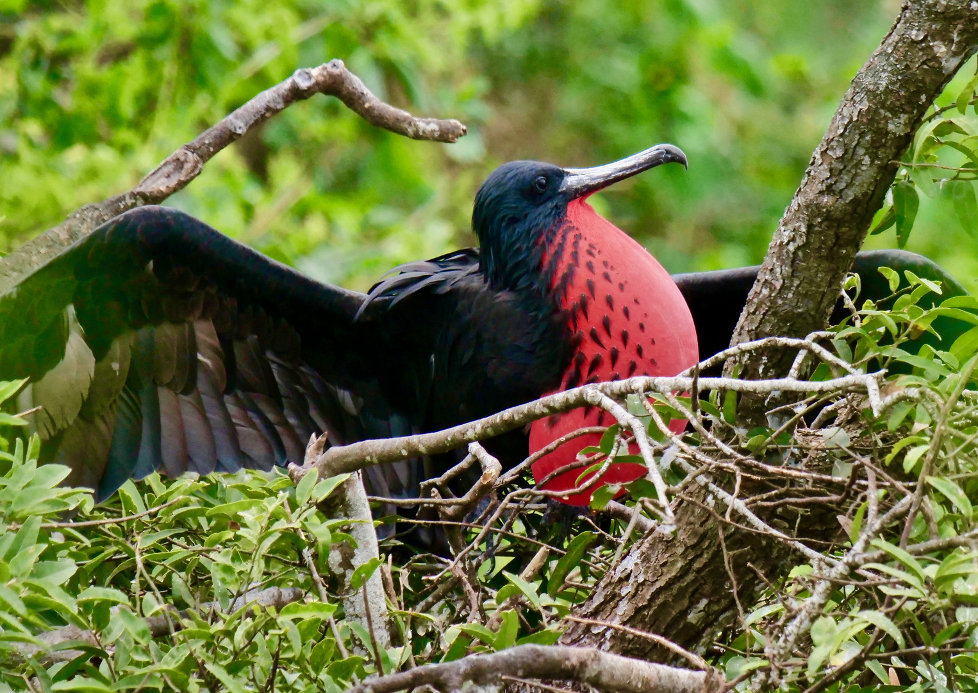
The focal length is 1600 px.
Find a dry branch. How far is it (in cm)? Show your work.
Pixel: (557, 403)
Edge pixels: (288, 472), (880, 374)
Size in pixels = sqrt((880 - 288)**2 + (472 - 374)**2) = 600 px
Physical size ~ 51.0 cm
Distance = focal length * physical size / size in pixels = 1600 * 51.0 / 600 = 136.0 cm
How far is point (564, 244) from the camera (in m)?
1.85
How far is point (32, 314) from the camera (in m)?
1.69
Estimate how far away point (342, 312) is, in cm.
193.6
